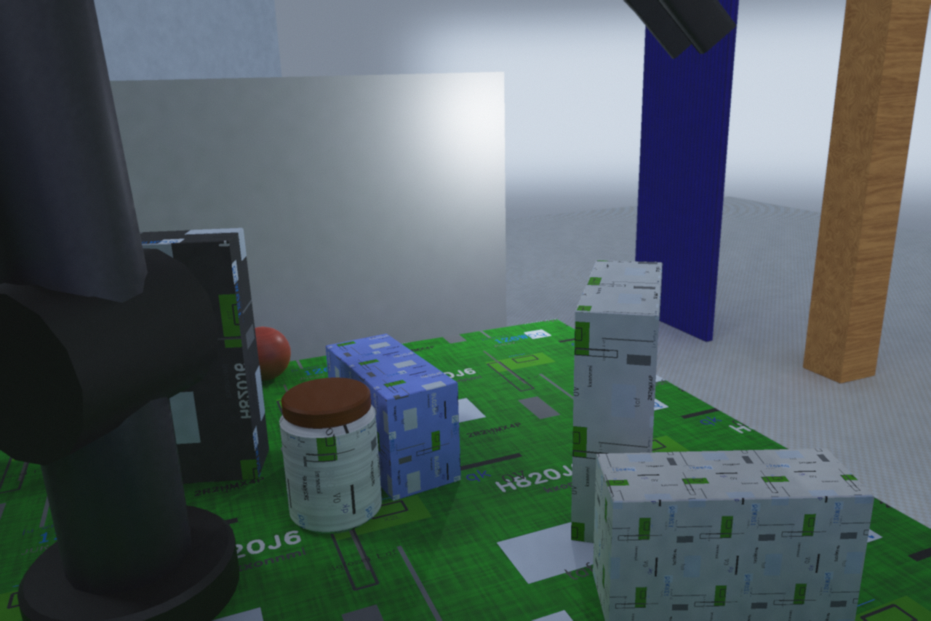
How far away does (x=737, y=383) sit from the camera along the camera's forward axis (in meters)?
2.54

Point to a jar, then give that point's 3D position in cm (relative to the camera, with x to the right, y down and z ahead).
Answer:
(330,454), at (-10.4, 11.2, 56.7)

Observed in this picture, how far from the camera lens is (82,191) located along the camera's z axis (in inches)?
16.30

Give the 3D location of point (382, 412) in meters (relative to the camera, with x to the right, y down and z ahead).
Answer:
(-0.071, 0.087, 0.624)

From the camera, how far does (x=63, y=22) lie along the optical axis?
39.5 centimetres

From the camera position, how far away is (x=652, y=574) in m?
0.47

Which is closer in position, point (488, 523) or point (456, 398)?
point (488, 523)

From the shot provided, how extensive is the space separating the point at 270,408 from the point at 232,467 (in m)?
0.16

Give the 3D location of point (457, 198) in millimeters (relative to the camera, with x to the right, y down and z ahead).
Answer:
(-13, -187, 1218)

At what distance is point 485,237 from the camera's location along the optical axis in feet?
4.12

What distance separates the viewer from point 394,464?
62.8 centimetres

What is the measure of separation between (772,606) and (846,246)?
7.373 ft

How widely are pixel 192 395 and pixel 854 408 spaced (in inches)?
88.66

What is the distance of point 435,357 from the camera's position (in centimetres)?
97.0

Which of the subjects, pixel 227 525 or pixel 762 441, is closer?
pixel 227 525

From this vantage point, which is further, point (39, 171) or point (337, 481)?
point (337, 481)

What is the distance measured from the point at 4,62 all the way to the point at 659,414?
652 mm

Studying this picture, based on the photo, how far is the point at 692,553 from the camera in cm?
46.0
